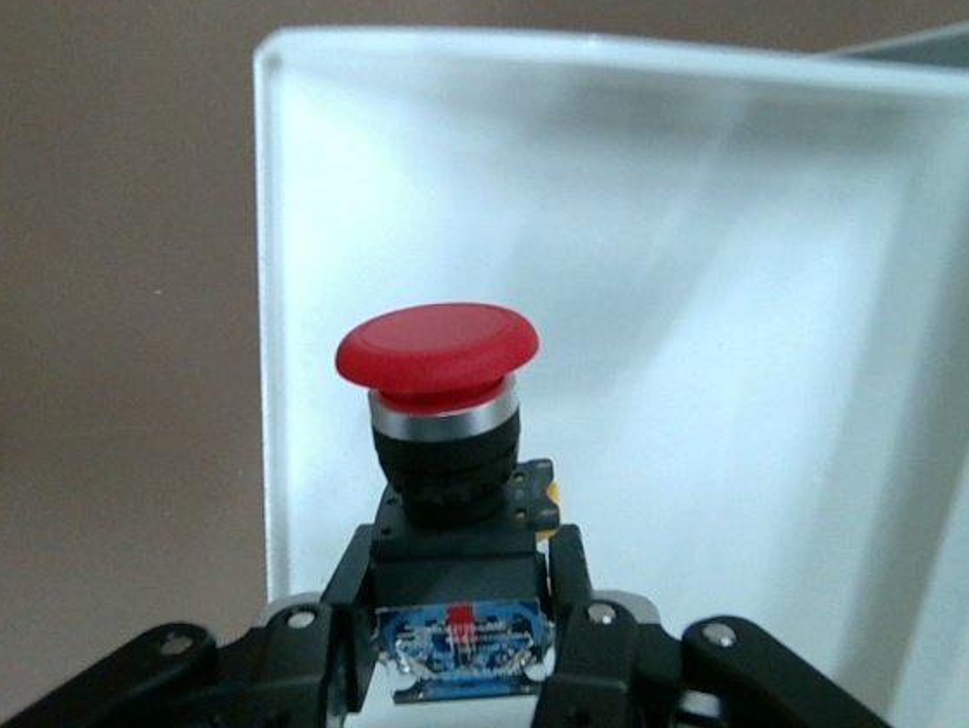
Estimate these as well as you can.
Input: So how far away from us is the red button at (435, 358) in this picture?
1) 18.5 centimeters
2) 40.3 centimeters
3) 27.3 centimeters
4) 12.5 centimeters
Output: 4) 12.5 centimeters
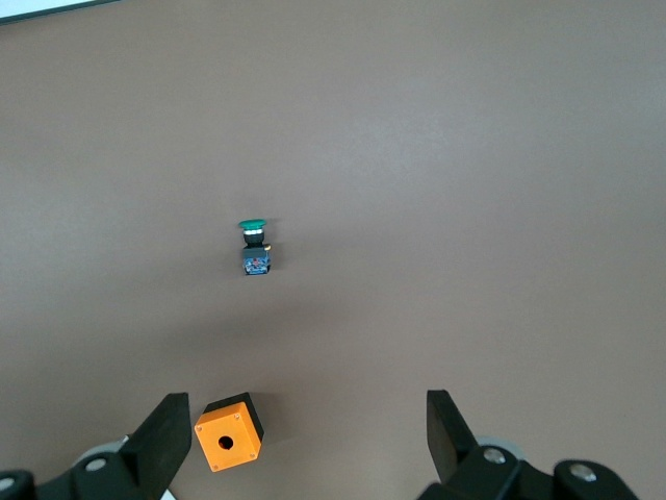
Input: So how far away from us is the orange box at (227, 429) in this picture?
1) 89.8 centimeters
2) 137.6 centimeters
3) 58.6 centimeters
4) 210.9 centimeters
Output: 3) 58.6 centimeters
